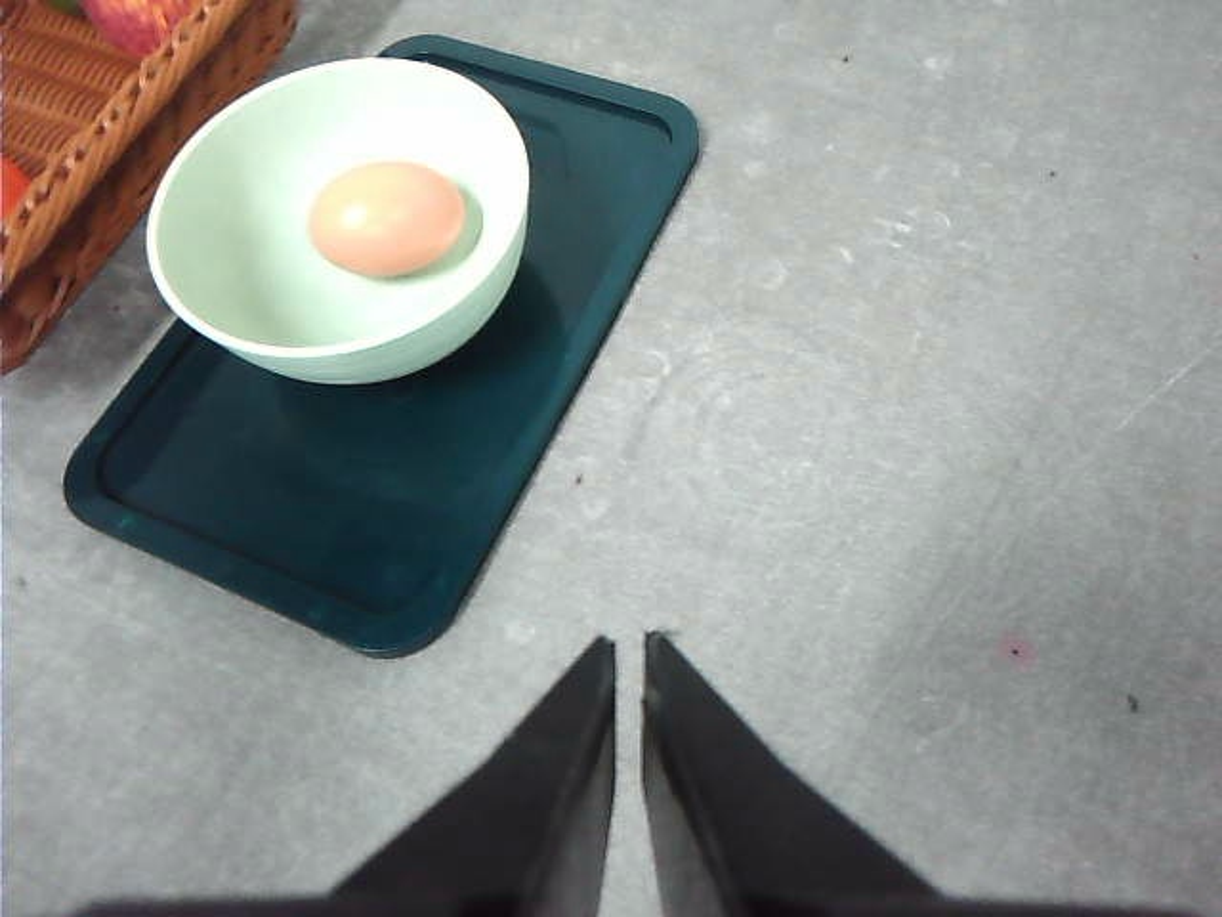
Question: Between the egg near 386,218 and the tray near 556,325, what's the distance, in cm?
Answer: Roughly 7.5 cm.

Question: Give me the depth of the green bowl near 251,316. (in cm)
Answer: I'd estimate 31.8 cm.

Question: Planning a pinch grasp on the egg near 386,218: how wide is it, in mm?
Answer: 60 mm, roughly.

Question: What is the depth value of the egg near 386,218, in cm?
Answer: Maybe 32.7 cm.

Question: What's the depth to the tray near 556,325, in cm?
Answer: It's roughly 34.4 cm from the lens.

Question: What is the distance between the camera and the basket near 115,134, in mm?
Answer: Maybe 315 mm.

